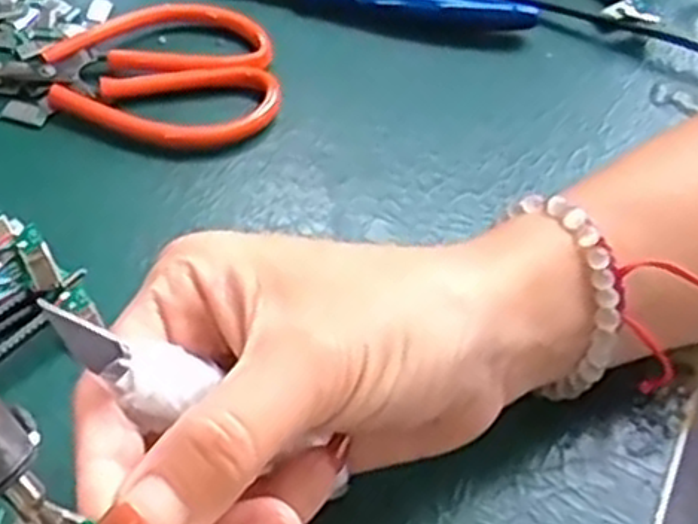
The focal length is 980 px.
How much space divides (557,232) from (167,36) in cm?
18.3

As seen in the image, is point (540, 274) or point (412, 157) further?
point (412, 157)

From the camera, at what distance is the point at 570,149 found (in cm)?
36.1

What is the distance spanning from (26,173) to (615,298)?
19.0 centimetres

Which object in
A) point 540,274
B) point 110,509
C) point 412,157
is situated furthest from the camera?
point 412,157

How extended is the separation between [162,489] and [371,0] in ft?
0.816

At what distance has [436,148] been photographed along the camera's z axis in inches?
13.60

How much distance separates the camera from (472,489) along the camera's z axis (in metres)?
0.278

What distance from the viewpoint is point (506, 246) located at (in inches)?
9.95

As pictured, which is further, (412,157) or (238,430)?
(412,157)

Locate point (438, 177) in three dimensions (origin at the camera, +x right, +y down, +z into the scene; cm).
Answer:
(3.0, -2.9, 33.7)

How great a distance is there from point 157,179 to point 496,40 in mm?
152

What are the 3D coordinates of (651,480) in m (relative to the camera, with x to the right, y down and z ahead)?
(0.081, 0.059, 0.288)

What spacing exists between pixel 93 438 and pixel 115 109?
0.168m

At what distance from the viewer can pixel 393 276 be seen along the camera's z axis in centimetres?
22.7

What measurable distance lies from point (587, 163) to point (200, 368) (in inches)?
7.48

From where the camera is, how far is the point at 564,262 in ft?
0.835

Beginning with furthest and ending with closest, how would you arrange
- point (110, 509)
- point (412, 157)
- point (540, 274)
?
point (412, 157) → point (540, 274) → point (110, 509)

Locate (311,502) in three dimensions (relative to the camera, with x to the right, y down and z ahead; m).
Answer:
(-0.009, 0.053, 0.225)

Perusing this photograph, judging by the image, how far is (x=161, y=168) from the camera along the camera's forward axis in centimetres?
33.0

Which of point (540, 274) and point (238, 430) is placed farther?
point (540, 274)

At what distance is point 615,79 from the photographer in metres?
0.387

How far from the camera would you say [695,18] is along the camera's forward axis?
1.356ft
